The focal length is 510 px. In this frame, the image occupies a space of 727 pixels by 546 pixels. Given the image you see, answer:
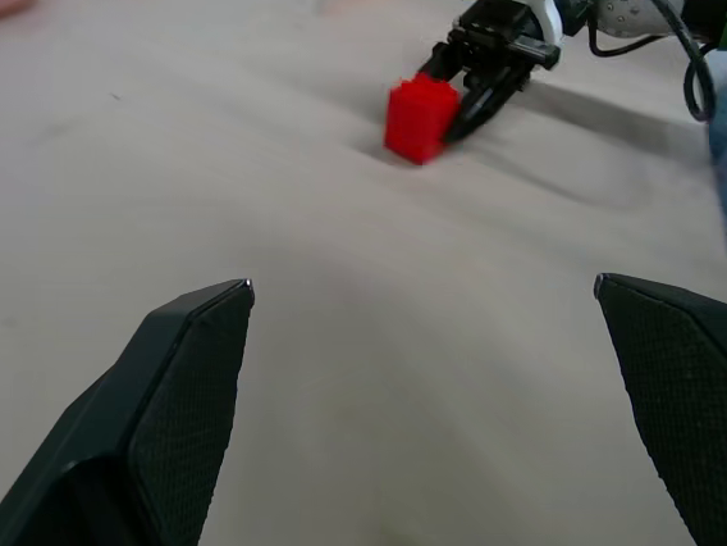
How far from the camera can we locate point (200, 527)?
74mm

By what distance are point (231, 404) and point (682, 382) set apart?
7.3cm

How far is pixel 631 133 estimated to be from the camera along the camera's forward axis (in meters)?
0.394

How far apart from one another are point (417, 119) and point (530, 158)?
0.094 metres

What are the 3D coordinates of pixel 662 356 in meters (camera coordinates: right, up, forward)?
(0.047, -0.013, 0.077)

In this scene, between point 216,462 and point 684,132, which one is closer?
point 216,462

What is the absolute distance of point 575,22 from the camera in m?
0.348

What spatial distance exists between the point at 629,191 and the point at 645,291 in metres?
0.279

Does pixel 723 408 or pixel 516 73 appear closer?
pixel 723 408

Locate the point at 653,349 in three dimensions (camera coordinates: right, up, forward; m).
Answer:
(0.047, -0.012, 0.080)

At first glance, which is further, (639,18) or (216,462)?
(639,18)

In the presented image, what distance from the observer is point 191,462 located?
0.071 m

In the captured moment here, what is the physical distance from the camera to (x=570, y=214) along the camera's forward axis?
29.9 centimetres

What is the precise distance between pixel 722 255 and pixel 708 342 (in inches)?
10.52

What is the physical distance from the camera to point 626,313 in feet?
0.290

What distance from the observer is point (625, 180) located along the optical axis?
1.104ft

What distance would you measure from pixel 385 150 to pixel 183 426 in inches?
11.65

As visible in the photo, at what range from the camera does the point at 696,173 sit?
356 mm

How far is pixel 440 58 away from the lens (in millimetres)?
353

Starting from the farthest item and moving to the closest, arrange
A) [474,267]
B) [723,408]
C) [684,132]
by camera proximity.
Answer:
[684,132]
[474,267]
[723,408]

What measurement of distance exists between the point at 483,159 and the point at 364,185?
91 mm

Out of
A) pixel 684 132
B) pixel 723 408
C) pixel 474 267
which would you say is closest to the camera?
pixel 723 408

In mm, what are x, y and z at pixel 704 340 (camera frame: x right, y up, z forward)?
(47, -9, 68)
